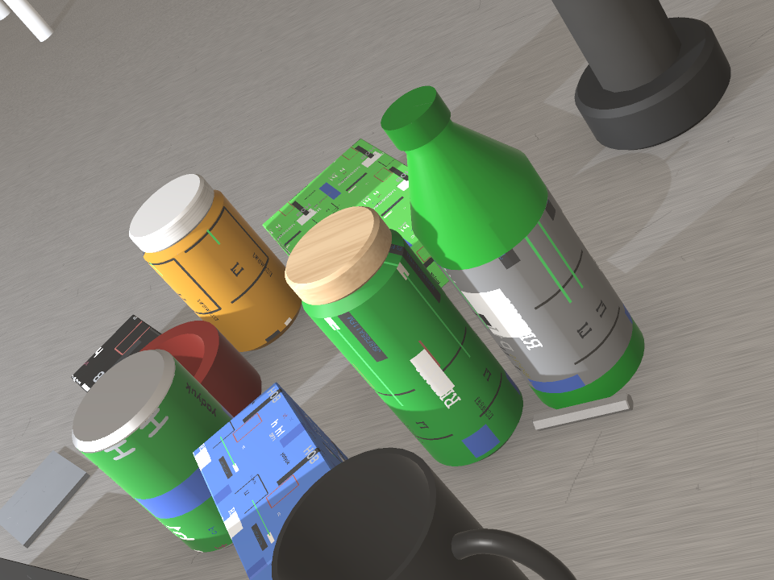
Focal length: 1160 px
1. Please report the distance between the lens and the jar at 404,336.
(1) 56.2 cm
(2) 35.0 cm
1
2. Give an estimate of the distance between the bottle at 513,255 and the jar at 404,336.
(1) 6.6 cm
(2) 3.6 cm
1
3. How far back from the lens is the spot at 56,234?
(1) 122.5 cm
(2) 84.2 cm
1
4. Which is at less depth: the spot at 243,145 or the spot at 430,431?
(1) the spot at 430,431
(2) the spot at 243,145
1
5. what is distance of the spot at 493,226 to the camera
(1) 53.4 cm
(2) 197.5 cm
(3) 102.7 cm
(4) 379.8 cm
1
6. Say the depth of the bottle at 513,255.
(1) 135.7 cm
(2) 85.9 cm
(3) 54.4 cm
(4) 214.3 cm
3
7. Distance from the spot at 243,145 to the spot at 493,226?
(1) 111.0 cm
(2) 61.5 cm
2
